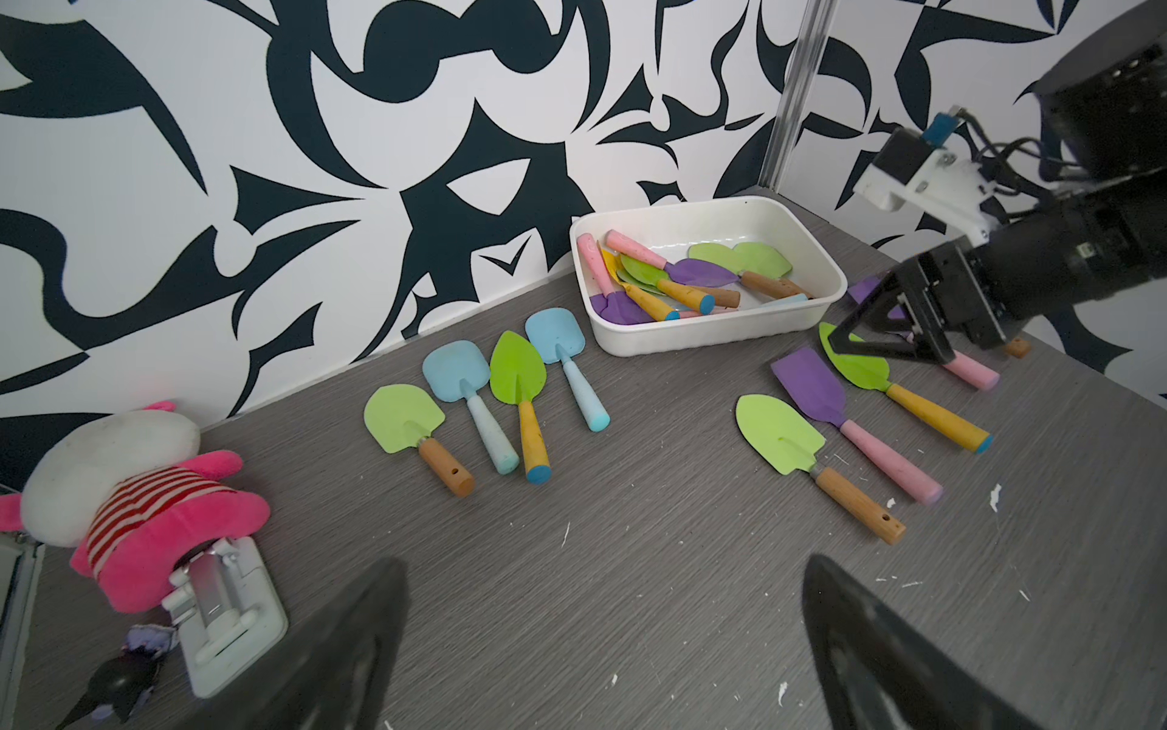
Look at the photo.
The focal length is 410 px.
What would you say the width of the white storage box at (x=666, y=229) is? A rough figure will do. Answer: The physical width of the white storage box at (x=666, y=229) comes out to 353 millimeters.
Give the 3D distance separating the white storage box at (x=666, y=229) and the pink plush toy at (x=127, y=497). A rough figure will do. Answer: Going straight from the white storage box at (x=666, y=229) to the pink plush toy at (x=127, y=497) covers 680 millimeters.
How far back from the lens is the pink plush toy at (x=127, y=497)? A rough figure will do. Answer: The range from the camera to the pink plush toy at (x=127, y=497) is 345 millimeters.
